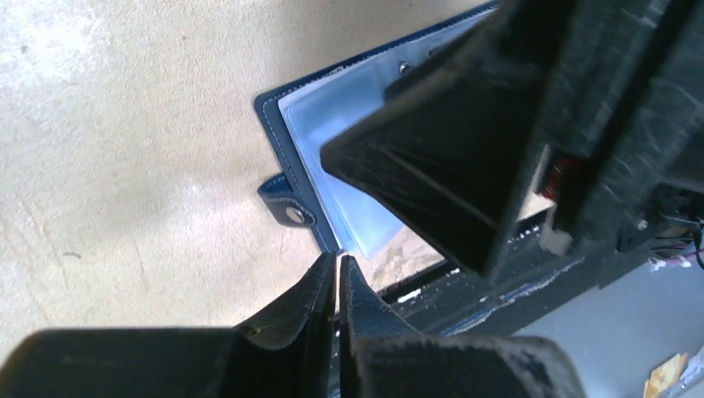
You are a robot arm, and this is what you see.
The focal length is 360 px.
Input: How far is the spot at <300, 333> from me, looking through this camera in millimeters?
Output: 70
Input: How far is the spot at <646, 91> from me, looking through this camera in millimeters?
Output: 72
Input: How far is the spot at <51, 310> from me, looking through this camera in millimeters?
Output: 175
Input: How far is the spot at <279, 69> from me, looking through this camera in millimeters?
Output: 164
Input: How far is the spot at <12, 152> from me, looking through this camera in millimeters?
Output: 142
